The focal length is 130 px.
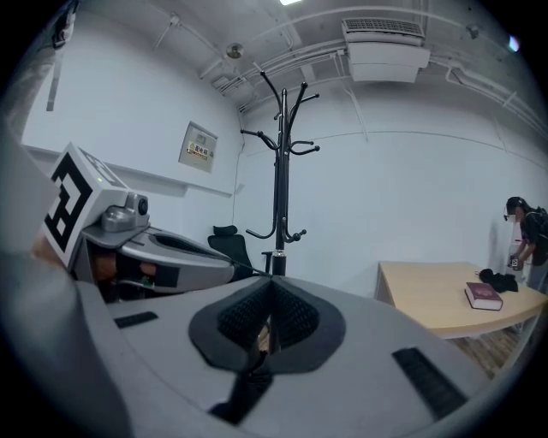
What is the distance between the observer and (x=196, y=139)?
131.3cm

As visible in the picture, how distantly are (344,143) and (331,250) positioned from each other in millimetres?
1192

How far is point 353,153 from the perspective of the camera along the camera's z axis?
3.929ft

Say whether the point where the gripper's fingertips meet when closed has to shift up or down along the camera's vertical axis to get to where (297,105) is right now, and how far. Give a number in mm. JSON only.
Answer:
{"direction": "up", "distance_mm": 420}

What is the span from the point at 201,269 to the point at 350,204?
1.383 meters

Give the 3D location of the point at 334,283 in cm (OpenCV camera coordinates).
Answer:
(63.1, 71.5, 118.4)

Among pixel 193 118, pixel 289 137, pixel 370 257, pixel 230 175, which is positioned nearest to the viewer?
pixel 289 137

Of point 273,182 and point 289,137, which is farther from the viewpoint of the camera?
point 273,182

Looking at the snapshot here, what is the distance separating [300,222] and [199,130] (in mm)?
1692

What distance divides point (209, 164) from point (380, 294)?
2439mm

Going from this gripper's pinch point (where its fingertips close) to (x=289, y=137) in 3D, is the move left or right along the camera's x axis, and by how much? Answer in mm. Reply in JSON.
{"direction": "right", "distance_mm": 68}

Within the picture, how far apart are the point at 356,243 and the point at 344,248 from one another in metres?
0.129

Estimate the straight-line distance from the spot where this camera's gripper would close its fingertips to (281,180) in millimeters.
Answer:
391

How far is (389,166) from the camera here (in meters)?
1.015

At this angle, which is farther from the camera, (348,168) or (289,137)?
(348,168)

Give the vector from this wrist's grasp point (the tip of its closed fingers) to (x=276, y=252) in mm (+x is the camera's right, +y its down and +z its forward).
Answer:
(15, 80, 340)

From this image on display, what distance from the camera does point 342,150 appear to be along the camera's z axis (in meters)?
1.256

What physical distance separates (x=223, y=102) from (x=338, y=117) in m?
1.718

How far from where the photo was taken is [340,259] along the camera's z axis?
3.891ft

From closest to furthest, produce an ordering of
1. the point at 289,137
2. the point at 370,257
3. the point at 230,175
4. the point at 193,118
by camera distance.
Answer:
the point at 289,137 → the point at 370,257 → the point at 193,118 → the point at 230,175

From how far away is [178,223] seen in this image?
1267 mm

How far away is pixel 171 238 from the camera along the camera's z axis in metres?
0.124

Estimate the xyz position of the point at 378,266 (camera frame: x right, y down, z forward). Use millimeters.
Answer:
(1018, 498, 1001)

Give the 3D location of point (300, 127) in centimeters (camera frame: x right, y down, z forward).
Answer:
(35.1, -118.0, 151.3)

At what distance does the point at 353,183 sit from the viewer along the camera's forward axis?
1.188 metres

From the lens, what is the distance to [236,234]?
1.723 m
